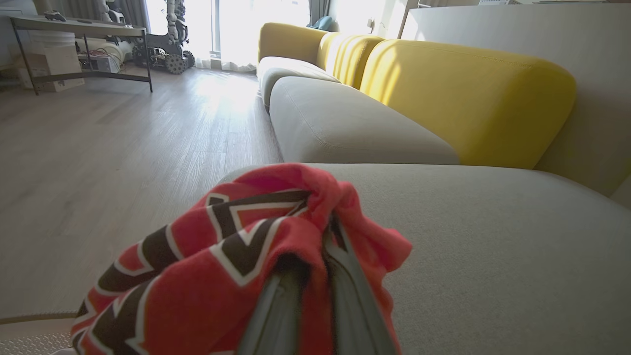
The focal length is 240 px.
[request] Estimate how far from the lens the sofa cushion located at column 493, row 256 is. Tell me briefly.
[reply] Approximately 348 mm.
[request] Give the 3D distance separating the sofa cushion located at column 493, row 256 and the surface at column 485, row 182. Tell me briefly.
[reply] About 297 mm apart.
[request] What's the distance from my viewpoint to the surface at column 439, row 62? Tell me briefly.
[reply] Maybe 1026 mm.
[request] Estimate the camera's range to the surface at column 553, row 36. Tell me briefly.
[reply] That's 884 mm.
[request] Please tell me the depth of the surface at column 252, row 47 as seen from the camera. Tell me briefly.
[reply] The surface at column 252, row 47 sits about 3436 mm away.
